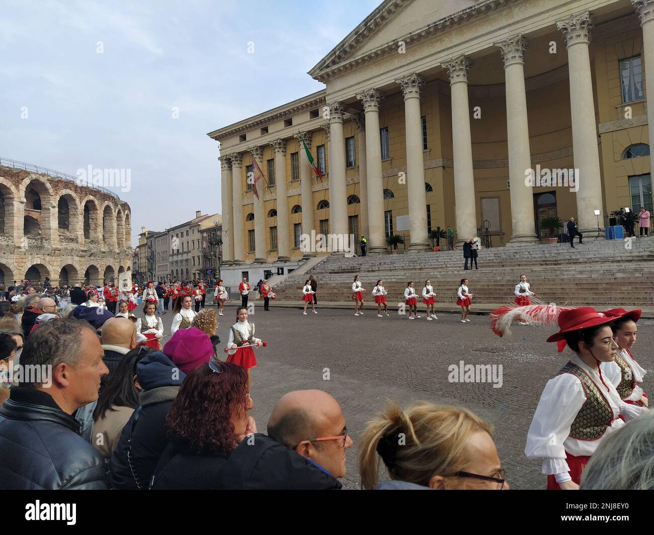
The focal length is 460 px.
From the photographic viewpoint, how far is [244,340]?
7562 mm

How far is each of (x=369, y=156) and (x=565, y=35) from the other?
524 inches

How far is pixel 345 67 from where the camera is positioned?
3350 centimetres

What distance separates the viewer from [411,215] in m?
30.4

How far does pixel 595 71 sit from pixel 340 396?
29.4 meters

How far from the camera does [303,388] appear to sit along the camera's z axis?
7.98m

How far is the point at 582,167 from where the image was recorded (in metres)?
23.5

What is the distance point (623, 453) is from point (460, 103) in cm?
2938

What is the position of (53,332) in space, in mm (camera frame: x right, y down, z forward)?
(-1443, 345, 2430)

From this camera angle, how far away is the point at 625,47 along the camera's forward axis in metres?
26.3

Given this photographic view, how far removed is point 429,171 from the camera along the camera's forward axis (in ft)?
111

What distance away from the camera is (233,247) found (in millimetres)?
47000

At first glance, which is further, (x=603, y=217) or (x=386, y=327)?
(x=603, y=217)

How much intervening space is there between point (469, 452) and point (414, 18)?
3323 cm

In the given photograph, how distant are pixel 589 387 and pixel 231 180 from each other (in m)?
46.8

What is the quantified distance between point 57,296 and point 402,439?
104ft

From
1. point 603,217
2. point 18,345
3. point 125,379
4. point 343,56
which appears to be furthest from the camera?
point 343,56

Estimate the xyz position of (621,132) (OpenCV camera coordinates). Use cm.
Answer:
(1694, -777, 2653)

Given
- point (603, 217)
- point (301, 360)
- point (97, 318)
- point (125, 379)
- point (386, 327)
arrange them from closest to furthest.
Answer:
1. point (125, 379)
2. point (97, 318)
3. point (301, 360)
4. point (386, 327)
5. point (603, 217)

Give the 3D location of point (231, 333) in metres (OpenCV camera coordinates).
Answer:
(-1.61, 1.12, 7.74)

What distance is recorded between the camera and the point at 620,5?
22781 mm

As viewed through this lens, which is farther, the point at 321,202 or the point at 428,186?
the point at 321,202

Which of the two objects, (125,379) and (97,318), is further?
(97,318)
